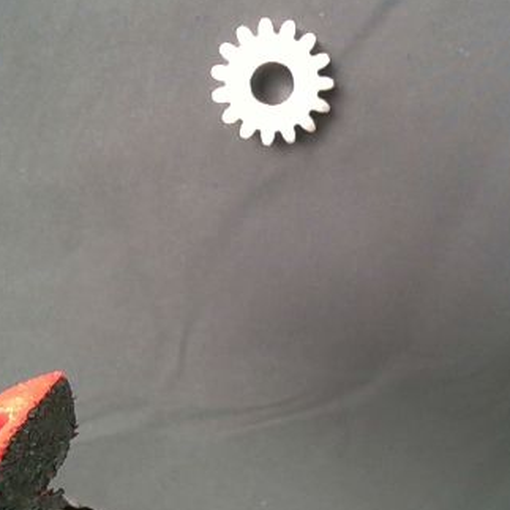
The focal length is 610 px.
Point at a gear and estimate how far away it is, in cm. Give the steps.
Position in the image: (266, 49)
Opposite edges: (220, 81), (332, 81)
Apparent size = 332 - 220 = 112 px
Actual size ≈ 3.8 cm
Depth = focal length × actual size / apparent size = 610 × 3.8 / 112 = 20.7 cm
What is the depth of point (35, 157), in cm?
23.7
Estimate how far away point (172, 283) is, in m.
0.250
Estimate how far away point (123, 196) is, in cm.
24.1
